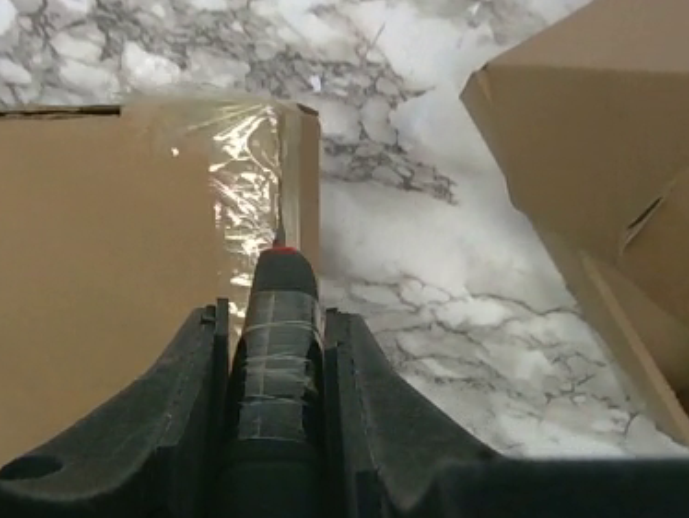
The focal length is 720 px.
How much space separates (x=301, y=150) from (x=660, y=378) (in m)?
0.171

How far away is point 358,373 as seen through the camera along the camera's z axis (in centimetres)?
10.6

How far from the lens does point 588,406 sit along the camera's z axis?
36.5 cm

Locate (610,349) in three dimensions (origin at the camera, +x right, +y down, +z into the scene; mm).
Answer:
(128, 43, 354)

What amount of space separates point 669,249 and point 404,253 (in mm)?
211

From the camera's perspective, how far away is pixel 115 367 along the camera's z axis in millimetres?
275

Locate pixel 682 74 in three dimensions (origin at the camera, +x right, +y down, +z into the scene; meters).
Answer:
(0.073, -0.040, 0.156)

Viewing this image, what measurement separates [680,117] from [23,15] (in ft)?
1.083

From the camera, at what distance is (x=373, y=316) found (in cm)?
36.6

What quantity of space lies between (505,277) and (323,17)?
158 millimetres

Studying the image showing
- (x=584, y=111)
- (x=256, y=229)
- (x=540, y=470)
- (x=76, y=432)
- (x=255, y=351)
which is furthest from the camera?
(x=256, y=229)

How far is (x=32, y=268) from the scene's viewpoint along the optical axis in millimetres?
276

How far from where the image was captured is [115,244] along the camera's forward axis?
267mm

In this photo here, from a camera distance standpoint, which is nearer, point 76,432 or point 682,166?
point 76,432

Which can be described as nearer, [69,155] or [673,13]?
[673,13]

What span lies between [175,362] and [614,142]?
13.4 cm

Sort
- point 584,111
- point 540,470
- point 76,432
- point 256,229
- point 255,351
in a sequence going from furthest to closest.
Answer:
1. point 256,229
2. point 584,111
3. point 255,351
4. point 76,432
5. point 540,470

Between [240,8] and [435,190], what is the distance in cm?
13.5

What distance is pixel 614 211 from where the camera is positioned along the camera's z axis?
0.196m

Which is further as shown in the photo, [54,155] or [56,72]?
[56,72]

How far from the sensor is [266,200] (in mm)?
253

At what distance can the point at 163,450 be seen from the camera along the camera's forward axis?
3.14 inches

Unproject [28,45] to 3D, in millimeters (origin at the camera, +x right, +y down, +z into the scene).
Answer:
(-164, -111, 364)
